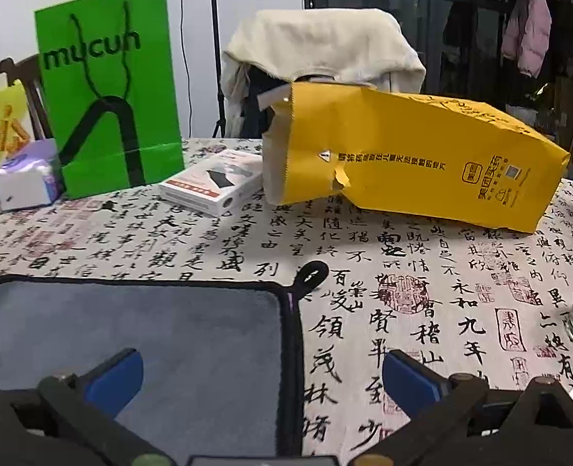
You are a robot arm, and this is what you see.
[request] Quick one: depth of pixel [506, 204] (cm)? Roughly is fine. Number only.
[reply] 36
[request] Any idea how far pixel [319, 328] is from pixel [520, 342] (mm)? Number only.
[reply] 166
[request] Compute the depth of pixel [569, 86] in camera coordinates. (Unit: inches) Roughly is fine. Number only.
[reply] 105
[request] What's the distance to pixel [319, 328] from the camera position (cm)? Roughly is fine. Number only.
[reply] 27
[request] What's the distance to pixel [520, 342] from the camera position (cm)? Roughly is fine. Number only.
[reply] 25
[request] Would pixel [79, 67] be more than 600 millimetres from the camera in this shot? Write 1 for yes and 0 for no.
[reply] 0
